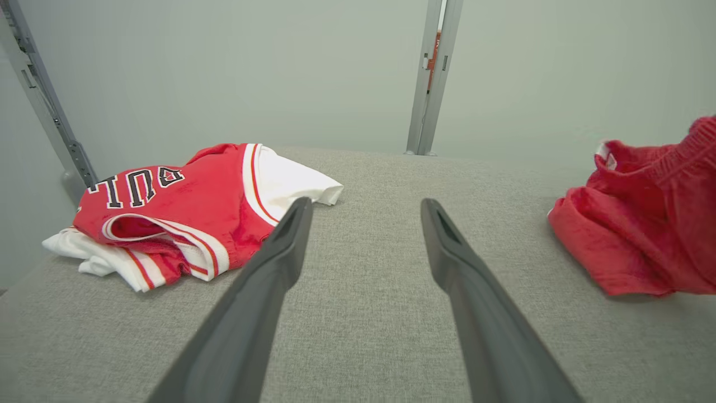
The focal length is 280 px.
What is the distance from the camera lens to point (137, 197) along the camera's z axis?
0.928ft

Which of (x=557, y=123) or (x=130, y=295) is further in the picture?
(x=557, y=123)

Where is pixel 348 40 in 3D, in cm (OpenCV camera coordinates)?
(-1.9, -36.5, 65.2)

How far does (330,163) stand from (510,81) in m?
0.573

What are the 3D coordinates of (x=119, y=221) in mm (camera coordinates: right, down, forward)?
(-190, 23, 213)

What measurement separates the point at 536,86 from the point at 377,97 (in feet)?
1.371

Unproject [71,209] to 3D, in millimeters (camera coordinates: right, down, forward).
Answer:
(-651, 40, 593)

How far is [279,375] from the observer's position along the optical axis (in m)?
0.173

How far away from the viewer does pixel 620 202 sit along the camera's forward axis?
0.230 m

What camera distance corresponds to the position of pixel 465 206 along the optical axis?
12.80 inches

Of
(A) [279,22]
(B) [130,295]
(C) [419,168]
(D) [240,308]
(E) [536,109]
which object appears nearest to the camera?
(D) [240,308]

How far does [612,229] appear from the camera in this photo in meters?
0.237

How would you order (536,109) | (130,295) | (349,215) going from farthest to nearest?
(536,109) > (349,215) > (130,295)

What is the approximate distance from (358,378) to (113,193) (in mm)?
300

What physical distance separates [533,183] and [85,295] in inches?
20.47

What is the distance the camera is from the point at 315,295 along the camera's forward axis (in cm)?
21.9

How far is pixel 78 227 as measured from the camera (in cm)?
22.6

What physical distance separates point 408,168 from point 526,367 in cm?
37.2

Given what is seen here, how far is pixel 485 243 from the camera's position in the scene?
10.79 inches

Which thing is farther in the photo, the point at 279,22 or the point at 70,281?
the point at 279,22

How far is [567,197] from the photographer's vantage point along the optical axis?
25.8 centimetres

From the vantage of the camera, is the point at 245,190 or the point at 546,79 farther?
the point at 546,79

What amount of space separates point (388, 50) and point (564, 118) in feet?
1.737
